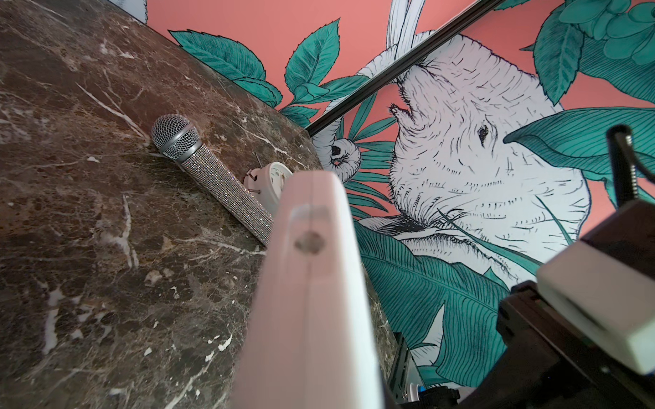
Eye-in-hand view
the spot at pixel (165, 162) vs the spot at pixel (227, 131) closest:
The spot at pixel (165, 162).
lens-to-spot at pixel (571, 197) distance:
63.2 centimeters.
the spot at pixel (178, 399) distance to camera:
21.0 centimeters.
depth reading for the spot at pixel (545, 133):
65.5 centimeters.
